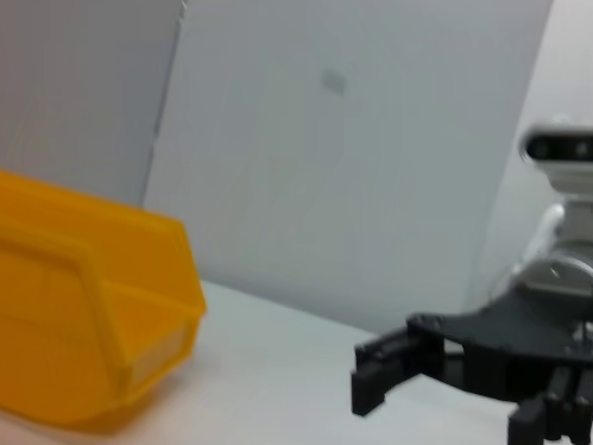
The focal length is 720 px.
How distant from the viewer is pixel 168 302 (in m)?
0.533

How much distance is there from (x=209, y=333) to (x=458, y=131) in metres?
0.350

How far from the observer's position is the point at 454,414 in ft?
2.044

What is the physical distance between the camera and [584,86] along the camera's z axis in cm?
238.2

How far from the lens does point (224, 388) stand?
0.559m

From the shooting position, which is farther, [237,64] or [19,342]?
[237,64]

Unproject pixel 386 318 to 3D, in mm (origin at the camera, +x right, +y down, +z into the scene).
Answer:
(103, 110, 839)

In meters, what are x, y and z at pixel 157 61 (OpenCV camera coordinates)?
(-0.161, -0.187, 0.831)

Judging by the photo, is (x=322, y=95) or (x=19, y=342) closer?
(x=19, y=342)

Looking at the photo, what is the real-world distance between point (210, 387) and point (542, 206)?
2089 millimetres

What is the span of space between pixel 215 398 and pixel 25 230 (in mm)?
202

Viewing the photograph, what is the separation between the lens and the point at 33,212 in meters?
0.553

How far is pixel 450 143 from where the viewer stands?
0.802m

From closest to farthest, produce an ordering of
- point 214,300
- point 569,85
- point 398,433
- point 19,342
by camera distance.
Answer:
1. point 19,342
2. point 398,433
3. point 214,300
4. point 569,85

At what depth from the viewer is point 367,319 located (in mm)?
844

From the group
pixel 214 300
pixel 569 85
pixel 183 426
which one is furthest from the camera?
pixel 569 85

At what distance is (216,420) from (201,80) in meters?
0.470

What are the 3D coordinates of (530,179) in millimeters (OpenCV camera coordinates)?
(770, -144, 2446)

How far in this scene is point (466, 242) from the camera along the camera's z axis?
0.811m

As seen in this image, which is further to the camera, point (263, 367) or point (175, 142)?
point (175, 142)

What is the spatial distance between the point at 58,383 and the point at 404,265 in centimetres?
48.2

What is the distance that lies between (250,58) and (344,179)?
17.8 cm

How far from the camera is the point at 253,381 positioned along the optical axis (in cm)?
58.6
